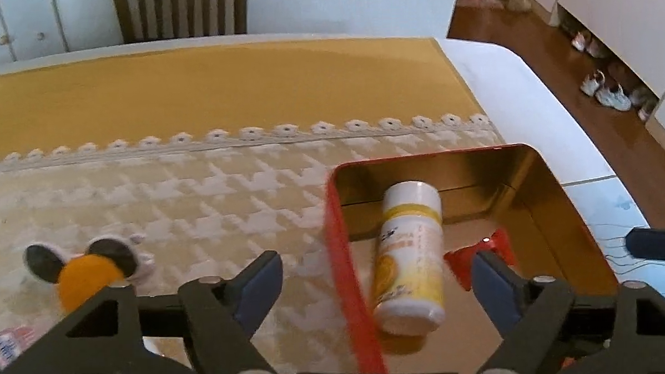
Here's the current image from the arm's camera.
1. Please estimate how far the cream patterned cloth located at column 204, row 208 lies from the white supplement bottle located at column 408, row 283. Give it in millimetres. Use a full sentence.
Measured in 3D, the distance from the cream patterned cloth located at column 204, row 208 to the white supplement bottle located at column 408, row 283 is 183mm.
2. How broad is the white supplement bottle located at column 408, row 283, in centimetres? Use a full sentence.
Measured across, the white supplement bottle located at column 408, row 283 comes to 4.4cm.
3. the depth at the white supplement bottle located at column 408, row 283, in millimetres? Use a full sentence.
In this image, the depth of the white supplement bottle located at column 408, row 283 is roughly 248mm.
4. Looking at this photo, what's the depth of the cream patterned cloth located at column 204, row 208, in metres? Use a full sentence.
Seen from the camera, the cream patterned cloth located at column 204, row 208 lies at a depth of 0.324m.
